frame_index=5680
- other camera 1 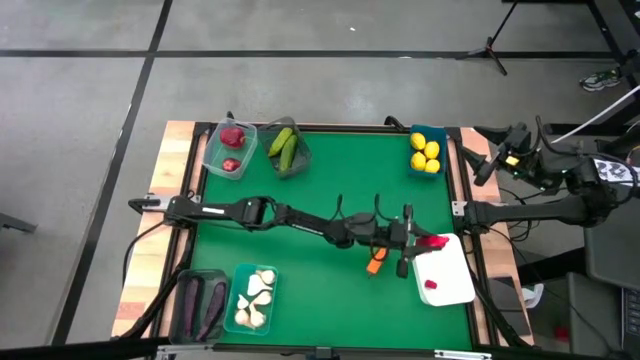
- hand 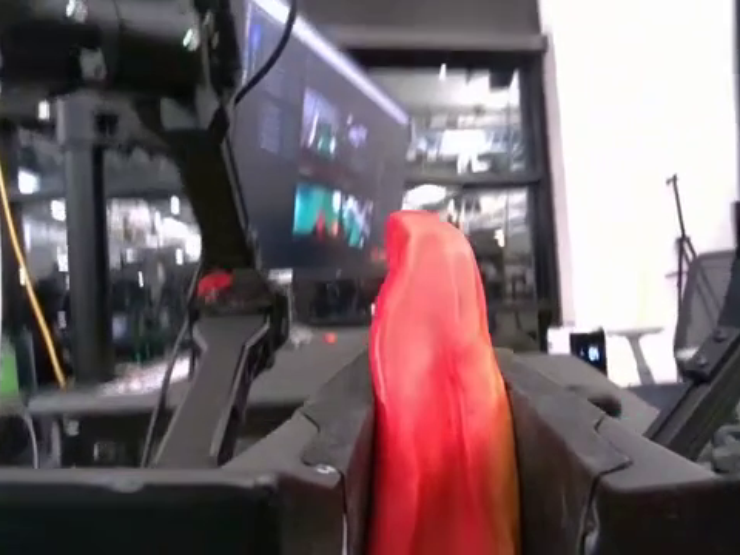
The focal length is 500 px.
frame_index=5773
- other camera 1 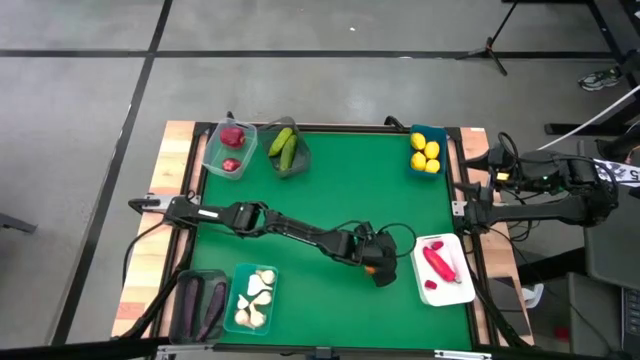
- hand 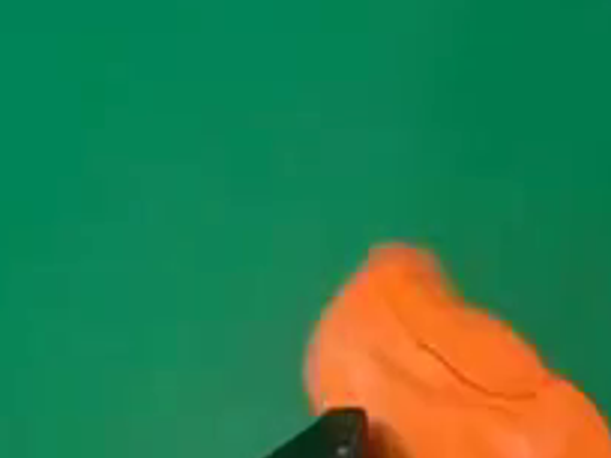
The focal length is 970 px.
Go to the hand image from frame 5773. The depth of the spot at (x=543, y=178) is 15 cm.
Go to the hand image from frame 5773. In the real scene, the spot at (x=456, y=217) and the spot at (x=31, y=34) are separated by 8 cm, point to point.
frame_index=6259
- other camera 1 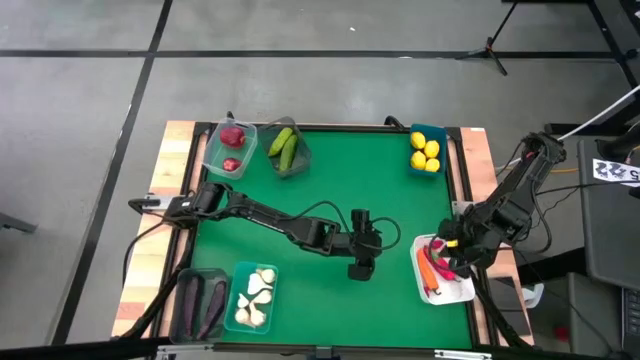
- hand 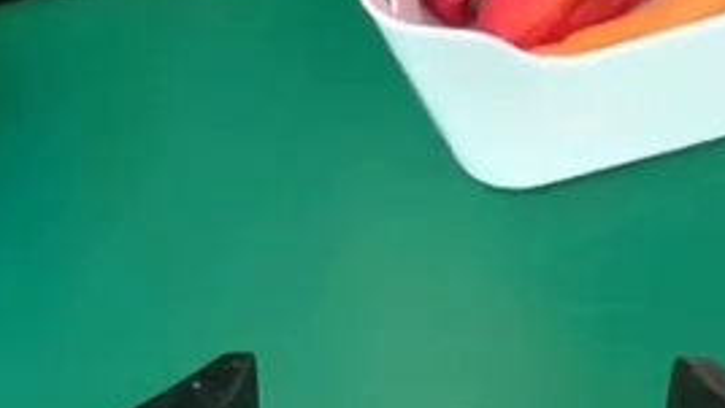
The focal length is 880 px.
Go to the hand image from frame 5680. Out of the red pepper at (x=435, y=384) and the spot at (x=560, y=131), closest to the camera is the red pepper at (x=435, y=384).
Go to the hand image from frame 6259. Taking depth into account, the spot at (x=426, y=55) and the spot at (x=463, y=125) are 3 cm apart.
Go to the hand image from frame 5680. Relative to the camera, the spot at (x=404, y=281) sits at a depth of 10 cm.
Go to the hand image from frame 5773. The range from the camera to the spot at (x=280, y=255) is 15 cm.
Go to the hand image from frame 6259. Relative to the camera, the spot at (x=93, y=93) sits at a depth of 37 cm.
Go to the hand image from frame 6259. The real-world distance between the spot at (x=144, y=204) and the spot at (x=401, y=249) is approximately 11 cm.
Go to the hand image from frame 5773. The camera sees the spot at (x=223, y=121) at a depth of 16 cm.
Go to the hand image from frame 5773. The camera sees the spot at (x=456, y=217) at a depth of 15 cm.
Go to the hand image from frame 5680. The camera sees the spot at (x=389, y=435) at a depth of 8 cm.
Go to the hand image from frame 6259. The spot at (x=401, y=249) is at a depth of 28 cm.
